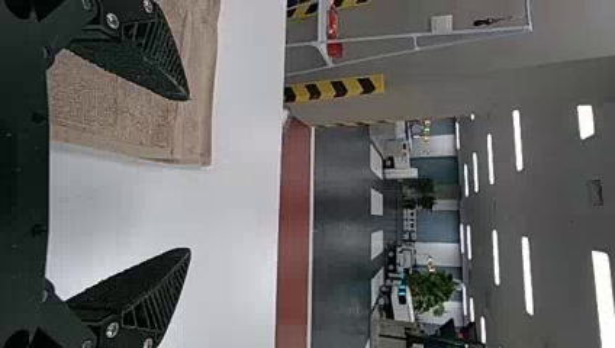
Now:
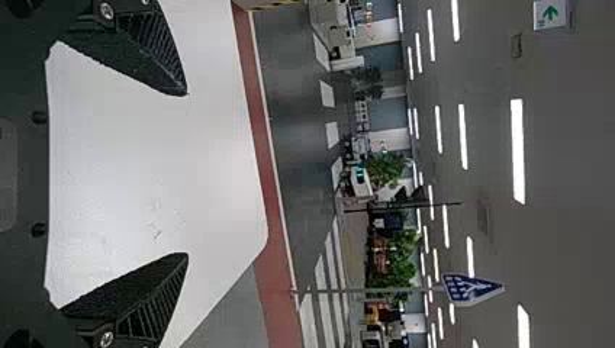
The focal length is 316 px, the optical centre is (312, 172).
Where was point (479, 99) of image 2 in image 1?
[549, 236]
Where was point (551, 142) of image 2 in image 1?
out of view
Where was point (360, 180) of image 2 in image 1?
[401, 300]
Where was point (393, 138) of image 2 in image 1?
[442, 253]
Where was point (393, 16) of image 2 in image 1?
[450, 133]
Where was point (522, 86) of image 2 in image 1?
[606, 236]
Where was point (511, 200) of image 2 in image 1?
out of view
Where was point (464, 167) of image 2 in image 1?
[529, 311]
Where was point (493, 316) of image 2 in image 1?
out of view
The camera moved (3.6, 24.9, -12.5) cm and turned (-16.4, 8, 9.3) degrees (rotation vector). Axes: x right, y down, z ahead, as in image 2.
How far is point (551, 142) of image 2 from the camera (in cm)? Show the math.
Same point in image 1: out of view, so can't triangulate
Estimated depth ~ 302.6 cm
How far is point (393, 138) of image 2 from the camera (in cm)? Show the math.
Same point in image 1: (442, 253)
Lens distortion: small
With the camera's turn undone = (442, 253) rotated by (16.4, -8, -9.3) degrees = (394, 143)
Disparity in y = 143 - 138 = 5 px, too small to triangulate
Estimated depth ~ 1293.4 cm
